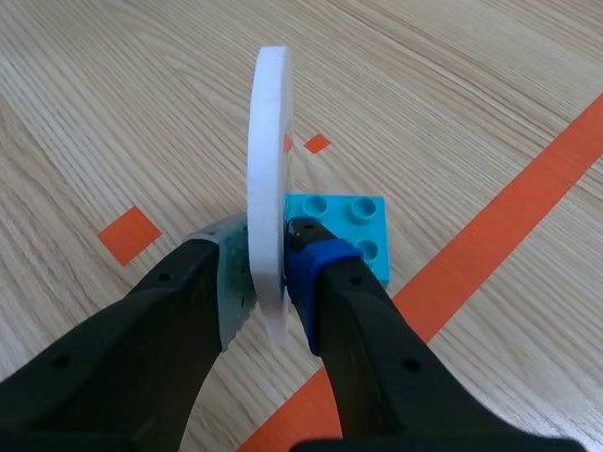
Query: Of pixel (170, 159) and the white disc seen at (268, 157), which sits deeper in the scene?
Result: pixel (170, 159)
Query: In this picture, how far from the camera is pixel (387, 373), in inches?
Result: 2.4 in
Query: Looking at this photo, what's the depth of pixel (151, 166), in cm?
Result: 19.2 cm
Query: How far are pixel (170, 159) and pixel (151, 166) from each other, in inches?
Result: 0.3 in
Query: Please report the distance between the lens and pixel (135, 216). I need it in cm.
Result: 17.9 cm
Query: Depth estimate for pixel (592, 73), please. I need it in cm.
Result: 21.6 cm
